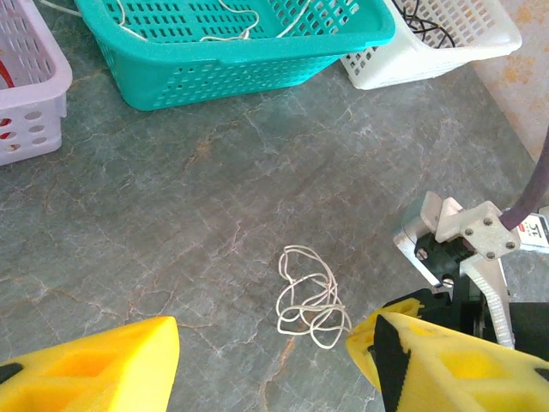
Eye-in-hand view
> What's the distance from the claw tips to the lilac basket near x=35, y=69? Answer in centimeters.
22.0 centimetres in a straight line.
> In tool terms, how much left/right and up/down until the tool tip points at the teal basket near x=201, y=73? Answer in centimeters.
5.3 centimetres to the left and 5.3 centimetres up, then it's aligned.
> What's the remaining forward stroke to the teal basket near x=201, y=73? Answer in centimeters.
18.3 centimetres forward.
